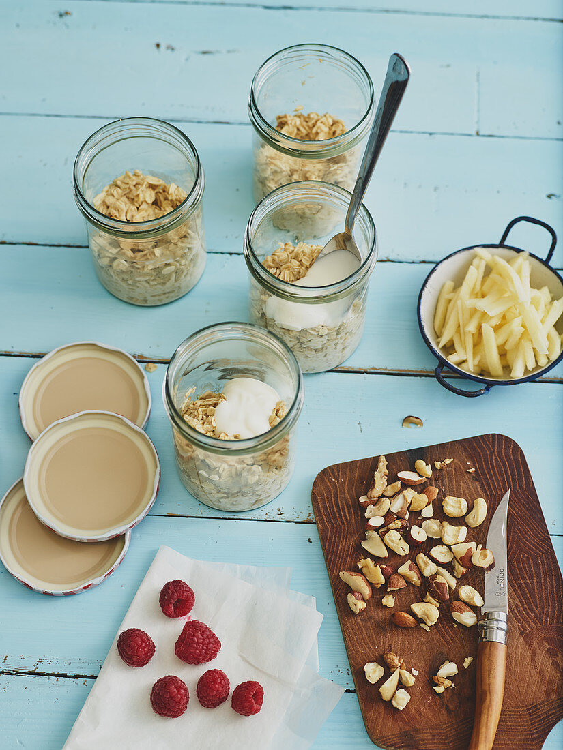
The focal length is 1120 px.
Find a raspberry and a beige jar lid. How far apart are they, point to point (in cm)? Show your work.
Raspberry: at (196, 643), depth ~ 66.5 cm
Beige jar lid: at (91, 476), depth ~ 71.6 cm
Gap in the image plane ~ 11.9 cm
Depth gap = 71.6 - 66.5 = 5.1 cm
Straight-line distance = sqrt(gap in the image plane**2 + depth gap**2) = sqrt(11.9**2 + 5.1**2) = 12.9 cm
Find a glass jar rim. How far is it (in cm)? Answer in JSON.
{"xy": [245, 442], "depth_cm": 64.8}
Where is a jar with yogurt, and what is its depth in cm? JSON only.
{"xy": [307, 277], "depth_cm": 72.6}
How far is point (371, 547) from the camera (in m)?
0.704
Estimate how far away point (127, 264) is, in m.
0.739
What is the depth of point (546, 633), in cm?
69.1
